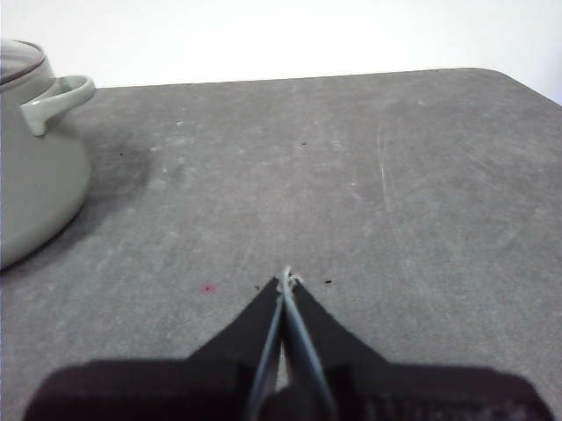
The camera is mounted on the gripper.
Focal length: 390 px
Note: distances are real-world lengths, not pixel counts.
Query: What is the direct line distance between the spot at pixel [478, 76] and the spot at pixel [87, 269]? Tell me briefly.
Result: Somewhere around 69.2 cm.
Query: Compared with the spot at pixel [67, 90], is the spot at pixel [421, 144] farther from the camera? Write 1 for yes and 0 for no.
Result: 1
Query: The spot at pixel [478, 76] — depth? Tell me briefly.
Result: The spot at pixel [478, 76] sits about 70.5 cm away.
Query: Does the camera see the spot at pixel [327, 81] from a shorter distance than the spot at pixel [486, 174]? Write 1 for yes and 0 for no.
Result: 0
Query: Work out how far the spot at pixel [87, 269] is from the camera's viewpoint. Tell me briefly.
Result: Estimated at 31.1 cm.
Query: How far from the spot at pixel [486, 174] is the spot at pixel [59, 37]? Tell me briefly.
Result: About 69.3 cm apart.
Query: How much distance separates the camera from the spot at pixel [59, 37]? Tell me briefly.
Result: 66.8 cm.
